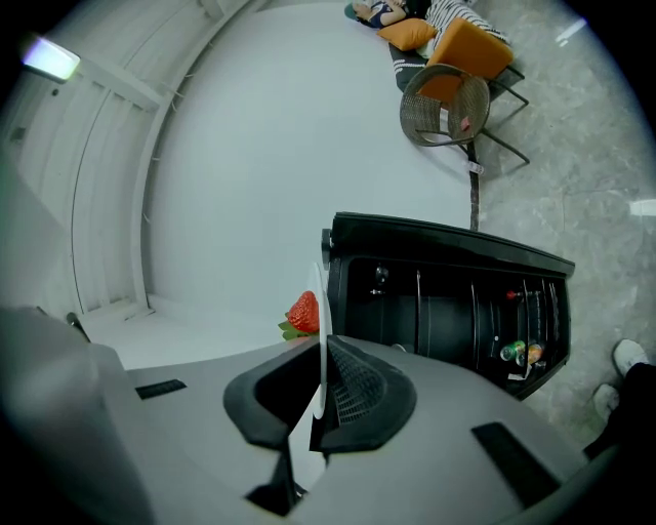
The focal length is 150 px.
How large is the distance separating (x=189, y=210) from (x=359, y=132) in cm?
125.9

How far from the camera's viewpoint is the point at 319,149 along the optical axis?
78.2 centimetres

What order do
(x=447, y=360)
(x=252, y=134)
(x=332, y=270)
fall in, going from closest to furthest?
(x=332, y=270) → (x=447, y=360) → (x=252, y=134)

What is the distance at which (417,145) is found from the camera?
0.762 metres

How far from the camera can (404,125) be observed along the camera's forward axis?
74.3 centimetres

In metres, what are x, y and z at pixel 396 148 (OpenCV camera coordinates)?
(0.411, -0.691, 0.770)

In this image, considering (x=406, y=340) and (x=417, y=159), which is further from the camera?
(x=417, y=159)

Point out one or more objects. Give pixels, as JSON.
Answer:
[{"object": "plate", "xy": [324, 319]}]

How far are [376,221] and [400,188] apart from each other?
772 millimetres

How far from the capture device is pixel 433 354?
0.471 metres

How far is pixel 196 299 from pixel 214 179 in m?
0.886

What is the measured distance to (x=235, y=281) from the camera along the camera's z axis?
91.7 centimetres

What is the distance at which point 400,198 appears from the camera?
2.667ft

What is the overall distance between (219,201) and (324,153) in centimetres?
72.1

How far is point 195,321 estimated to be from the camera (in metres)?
0.986

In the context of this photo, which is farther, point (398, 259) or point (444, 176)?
point (444, 176)

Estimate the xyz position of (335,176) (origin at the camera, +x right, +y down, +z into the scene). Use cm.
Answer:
(4.2, -47.9, 80.4)

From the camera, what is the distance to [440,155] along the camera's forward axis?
761 millimetres
